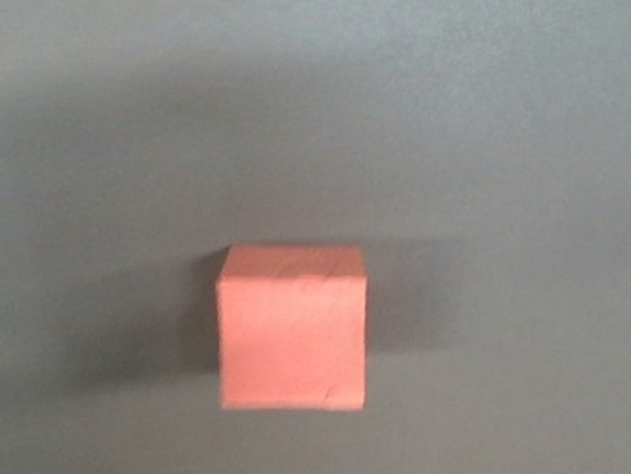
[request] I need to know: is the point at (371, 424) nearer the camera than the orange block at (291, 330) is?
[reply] No
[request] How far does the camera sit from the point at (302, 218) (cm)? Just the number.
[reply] 35.7
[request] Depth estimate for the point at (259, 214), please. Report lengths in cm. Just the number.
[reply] 35.6
